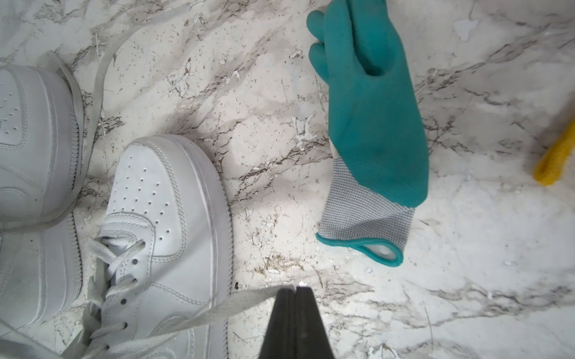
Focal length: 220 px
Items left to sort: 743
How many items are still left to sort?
There are 743 items left to sort.
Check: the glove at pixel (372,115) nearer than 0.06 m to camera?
No.
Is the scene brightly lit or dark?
The scene is fairly well lit, with the corners of the picture a bit darker.
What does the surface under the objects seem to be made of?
It looks like marble or a marble-patterned material.
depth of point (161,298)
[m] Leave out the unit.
0.174
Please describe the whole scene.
A pair of white sneakers with loose laces sits on the left of a pale, veined surface. A teal and grey work glove lies near the top, and part of a yellow object shows at the right edge. The dark tips of a gripper reach in from the bottom, with a lace running to them.
